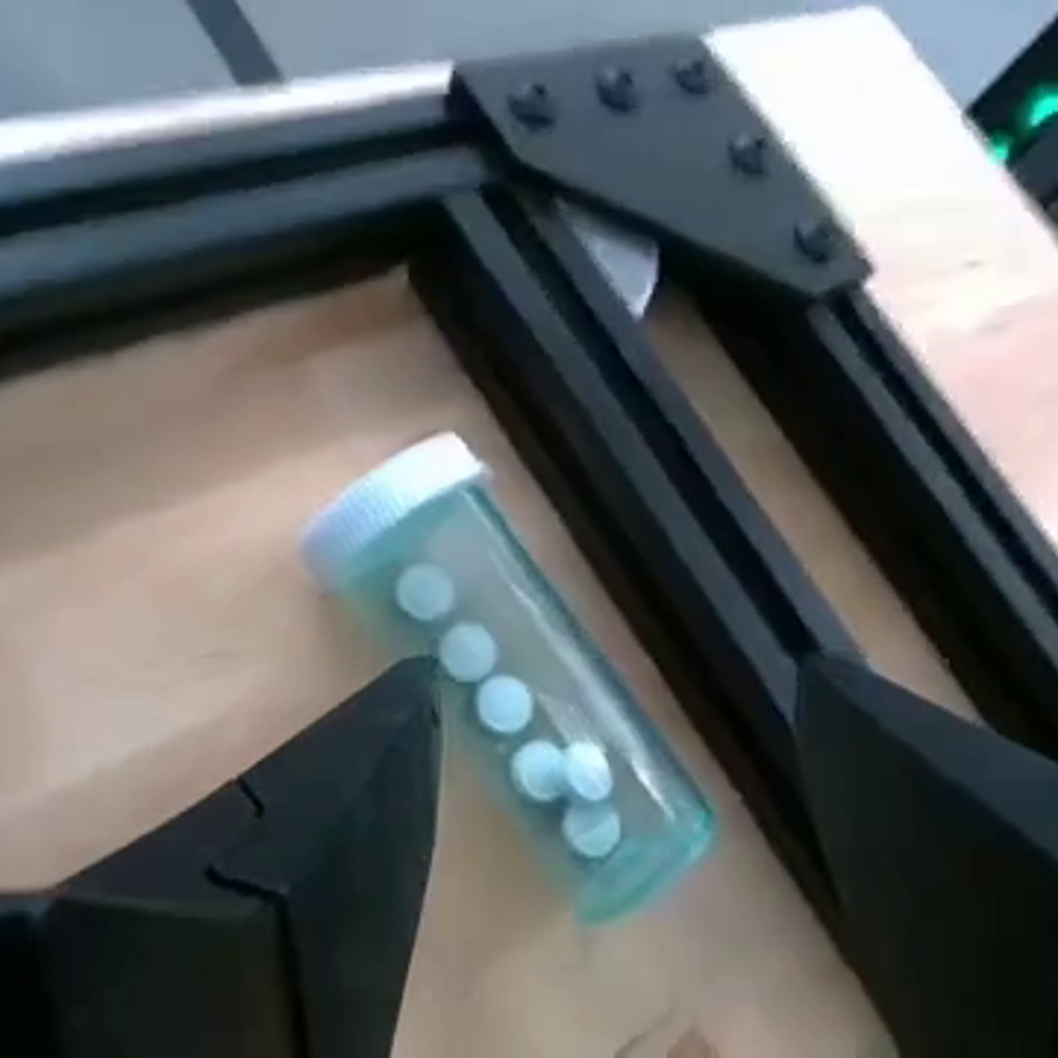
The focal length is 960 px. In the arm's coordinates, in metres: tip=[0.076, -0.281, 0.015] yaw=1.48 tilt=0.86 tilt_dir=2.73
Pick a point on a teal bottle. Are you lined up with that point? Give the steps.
Teal bottle: pixel (512, 683)
Spot straight below the gripper: (569, 730)
Gap right in the picture ≈ -0.008 m
Gap up in the picture ≈ 0.006 m
Picture right, in the arm's axes = (cos(yaw), sin(yaw)) = (cos(1.48), sin(1.48)) = (0.091, 0.996)
Picture up, in the arm's axes = (-sin(yaw), cos(yaw)) = (-0.996, 0.091)
Move = gap right * picture right + gap up * picture up = -0.008 * (0.091, 0.996) + 0.006 * (-0.996, 0.091) = (-0.007, -0.007) m
Goal = tip + move = (0.076, -0.281) + (-0.007, -0.007) = (0.069, -0.288) m
Length of the move = sqrt((-0.007)^2 + (-0.007)^2) = 0.010 m
Lined up (within 0.02 m)? 0.010 < 0.02, so yes
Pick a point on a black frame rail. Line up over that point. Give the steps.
Black frame rail: pixel (648, 504)
Spot straight below the gripper: (569, 730)
Gap right in the picture ≈ 0.010 m
Gap up in the picture ≈ 0.033 m
Picture right, in the arm's axes = (cos(yaw), sin(yaw)) = (cos(1.48), sin(1.48)) = (0.091, 0.996)
Picture up, in the arm's axes = (-sin(yaw), cos(yaw)) = (-0.996, 0.091)
Move = gap right * picture right + gap up * picture up = 0.010 * (0.091, 0.996) + 0.033 * (-0.996, 0.091) = (-0.032, 0.013) m
Goal = tip + move = (0.076, -0.281) + (-0.032, 0.013) = (0.044, -0.268) m
Length of the move = sqrt((-0.032)^2 + 0.013^2) = 0.035 m
Lined up to begin with (within 0.02 m)? 0.035 >= 0.02, so no
